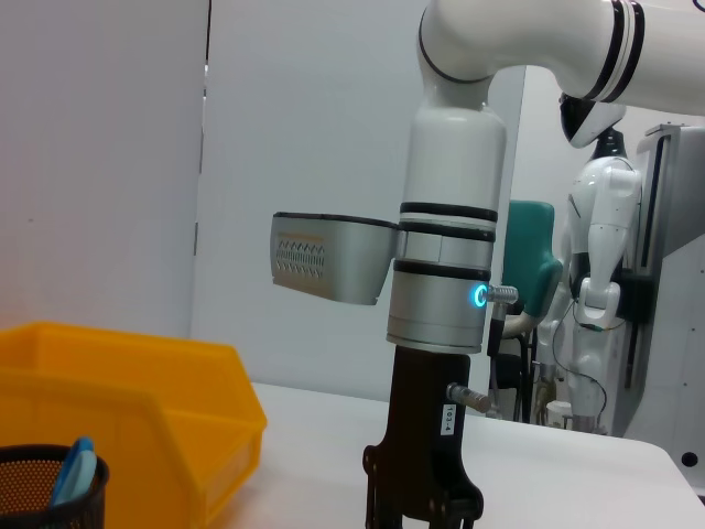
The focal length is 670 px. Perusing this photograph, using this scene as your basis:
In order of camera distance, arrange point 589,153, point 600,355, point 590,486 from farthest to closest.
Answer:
point 589,153 > point 600,355 > point 590,486

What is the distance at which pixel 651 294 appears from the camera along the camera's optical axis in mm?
1925

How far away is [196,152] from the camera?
87.6cm

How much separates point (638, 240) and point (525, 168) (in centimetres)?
55.9

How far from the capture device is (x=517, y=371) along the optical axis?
2452 millimetres

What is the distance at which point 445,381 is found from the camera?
0.392m

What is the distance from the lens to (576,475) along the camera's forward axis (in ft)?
2.174

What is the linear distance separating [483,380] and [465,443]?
0.129 m

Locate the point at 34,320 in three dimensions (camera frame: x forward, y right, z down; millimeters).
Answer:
(597, -273, 46)

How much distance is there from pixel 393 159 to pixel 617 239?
121.2 centimetres

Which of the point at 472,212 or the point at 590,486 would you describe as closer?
the point at 472,212

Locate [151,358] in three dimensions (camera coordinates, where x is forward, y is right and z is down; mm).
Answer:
(568, -163, 77)

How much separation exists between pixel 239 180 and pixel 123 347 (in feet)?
1.178

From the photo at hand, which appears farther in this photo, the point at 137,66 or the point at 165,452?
the point at 137,66

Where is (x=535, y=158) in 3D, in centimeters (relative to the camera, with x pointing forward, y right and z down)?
(237.9, 67.5, -38.7)

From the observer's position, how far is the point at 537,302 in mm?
1576

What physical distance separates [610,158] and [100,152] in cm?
168.3

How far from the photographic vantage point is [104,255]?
2.273 ft

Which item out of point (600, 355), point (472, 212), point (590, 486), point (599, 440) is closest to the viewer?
point (472, 212)

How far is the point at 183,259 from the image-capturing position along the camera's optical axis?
2.882 ft

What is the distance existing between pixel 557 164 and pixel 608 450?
1.771 metres

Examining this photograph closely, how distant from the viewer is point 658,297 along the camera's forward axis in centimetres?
191.6

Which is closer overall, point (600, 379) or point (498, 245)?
point (498, 245)
